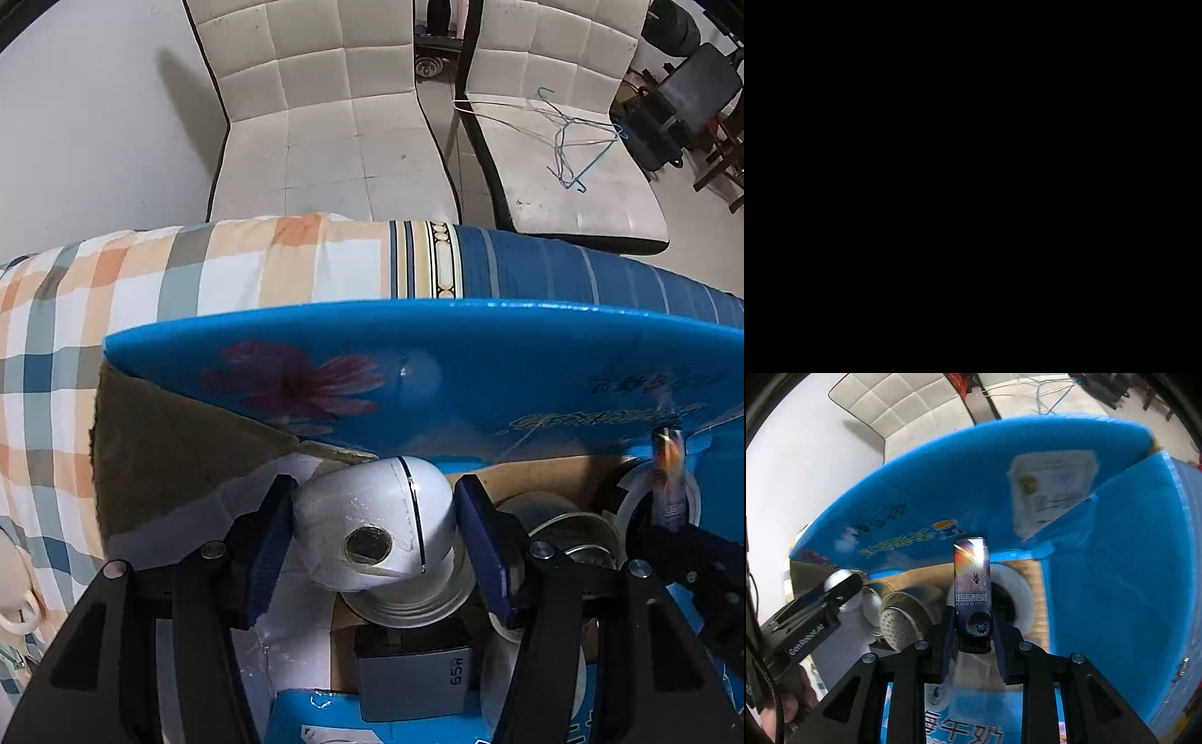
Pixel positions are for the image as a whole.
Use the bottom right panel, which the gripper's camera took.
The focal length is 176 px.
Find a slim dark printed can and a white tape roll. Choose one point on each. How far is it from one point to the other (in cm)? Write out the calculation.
Slim dark printed can: pixel (972, 584), depth: about 11.2 cm
White tape roll: pixel (1020, 592), depth: about 13.3 cm
Offset across the image: about 3.7 cm
Depth offset = 13.3 - 11.2 = 2.1 cm
Distance = sqrt(offset across the image^2 + depth offset^2) = sqrt(3.7^2 + 2.1^2) = 4.3 cm
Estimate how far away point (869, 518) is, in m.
0.094
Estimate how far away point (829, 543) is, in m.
0.117
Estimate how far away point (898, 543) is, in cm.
13.2
